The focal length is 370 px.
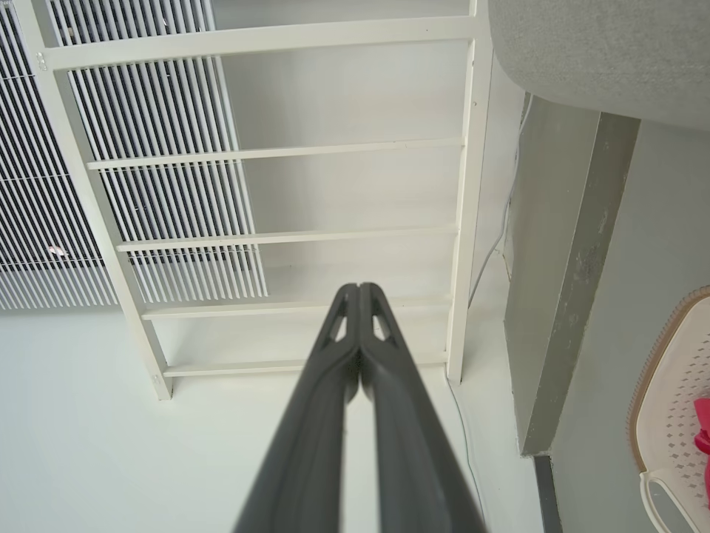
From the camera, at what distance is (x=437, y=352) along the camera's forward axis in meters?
1.016

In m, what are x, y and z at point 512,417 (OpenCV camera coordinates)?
(0.443, 0.418, 1.004)

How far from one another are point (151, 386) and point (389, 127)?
104.0cm

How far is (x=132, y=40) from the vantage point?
67.4 cm

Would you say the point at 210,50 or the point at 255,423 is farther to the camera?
the point at 255,423

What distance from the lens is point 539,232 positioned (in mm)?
828

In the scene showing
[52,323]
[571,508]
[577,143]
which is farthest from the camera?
[52,323]

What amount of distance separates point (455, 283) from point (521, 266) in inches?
7.64

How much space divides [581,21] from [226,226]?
31.23 inches

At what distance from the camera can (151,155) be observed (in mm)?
793

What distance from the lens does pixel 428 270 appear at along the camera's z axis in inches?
44.70

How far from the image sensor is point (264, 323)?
1.105 m

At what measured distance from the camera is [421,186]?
103.2 cm

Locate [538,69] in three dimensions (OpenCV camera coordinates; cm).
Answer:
(16.6, -17.9, 32.0)

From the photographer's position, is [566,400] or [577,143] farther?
[566,400]

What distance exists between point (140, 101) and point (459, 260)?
79.1cm

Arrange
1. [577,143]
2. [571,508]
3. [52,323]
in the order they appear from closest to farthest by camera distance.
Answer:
[577,143] < [571,508] < [52,323]

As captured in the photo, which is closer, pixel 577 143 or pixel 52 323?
pixel 577 143

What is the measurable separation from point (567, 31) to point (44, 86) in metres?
0.931

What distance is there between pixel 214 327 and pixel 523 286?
89.1 centimetres

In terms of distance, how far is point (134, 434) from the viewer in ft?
3.431

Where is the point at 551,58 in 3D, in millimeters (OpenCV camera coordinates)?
(158, -167, 283)

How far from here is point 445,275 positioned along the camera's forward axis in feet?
3.725
